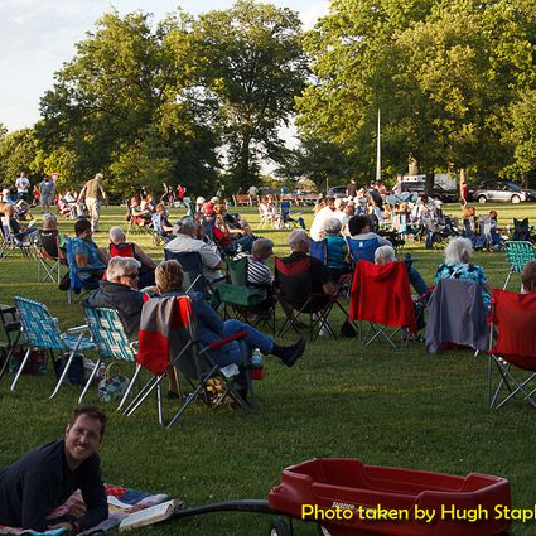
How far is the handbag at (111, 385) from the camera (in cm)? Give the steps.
Edges: (112, 363), (112, 401)
True size ≈ 27.7 cm
Size in the image = 401 - 363 = 38 px
Focal length ≈ 1070 px
Depth = focal length * true size / size in the image = 1070 * 27.7 / 38 = 780.0 cm
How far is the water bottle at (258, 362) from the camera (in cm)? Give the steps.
Edges: (257, 349), (257, 380)
True size ≈ 21.9 cm
Size in the image = 380 - 349 = 31 px
Depth = focal length * true size / size in the image = 1070 * 21.9 / 31 = 755.9 cm
